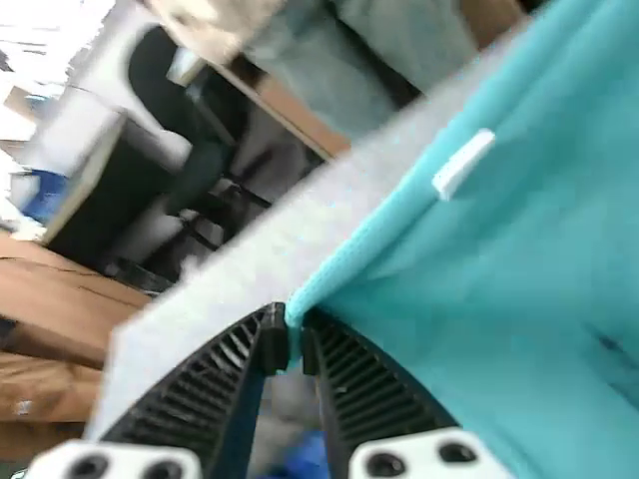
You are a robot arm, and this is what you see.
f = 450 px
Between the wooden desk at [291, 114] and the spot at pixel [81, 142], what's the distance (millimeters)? I get 1519 mm.
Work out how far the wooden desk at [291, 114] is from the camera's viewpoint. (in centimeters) Maybe 112.6 cm.
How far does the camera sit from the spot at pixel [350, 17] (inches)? Estimated at 32.2 in.
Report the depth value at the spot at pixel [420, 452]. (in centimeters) 7.2 cm or so.
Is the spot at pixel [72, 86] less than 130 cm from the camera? no
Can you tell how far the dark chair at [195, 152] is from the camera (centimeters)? About 195.6 cm.
